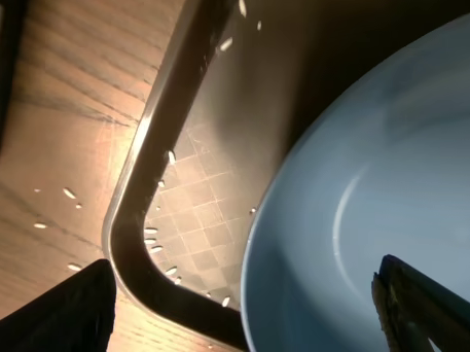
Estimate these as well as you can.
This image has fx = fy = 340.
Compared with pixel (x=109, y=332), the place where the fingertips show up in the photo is higher.
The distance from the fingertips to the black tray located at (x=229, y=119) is 0.079 m.
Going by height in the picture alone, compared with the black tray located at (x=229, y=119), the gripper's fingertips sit lower.
